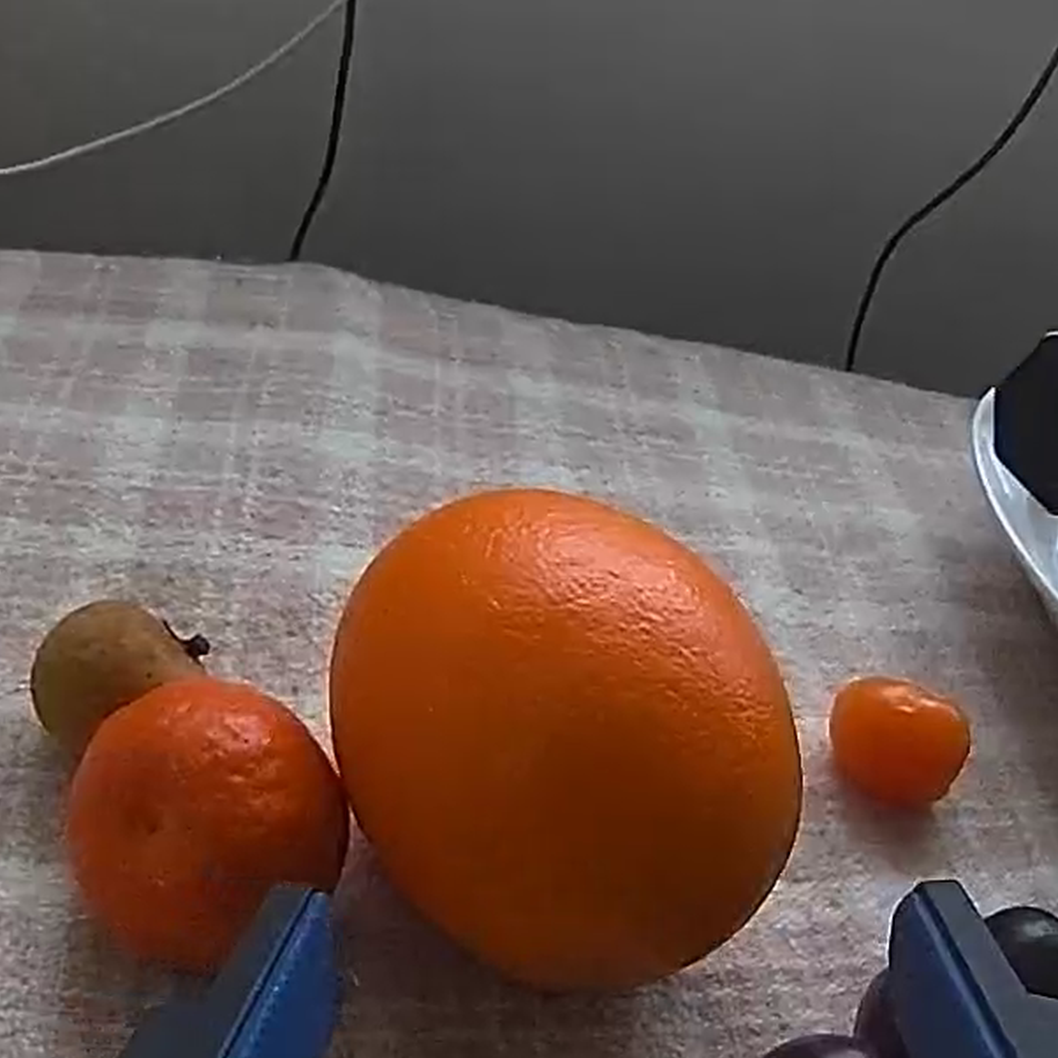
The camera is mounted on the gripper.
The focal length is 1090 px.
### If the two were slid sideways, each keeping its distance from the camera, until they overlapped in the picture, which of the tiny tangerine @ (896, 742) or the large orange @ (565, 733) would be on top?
The large orange.

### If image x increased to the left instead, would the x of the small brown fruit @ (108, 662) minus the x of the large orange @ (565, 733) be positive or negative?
Positive.

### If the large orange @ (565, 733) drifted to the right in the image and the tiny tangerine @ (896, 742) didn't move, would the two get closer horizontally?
Yes.

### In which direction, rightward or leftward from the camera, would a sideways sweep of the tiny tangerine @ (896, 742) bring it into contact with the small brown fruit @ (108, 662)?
Leftward.

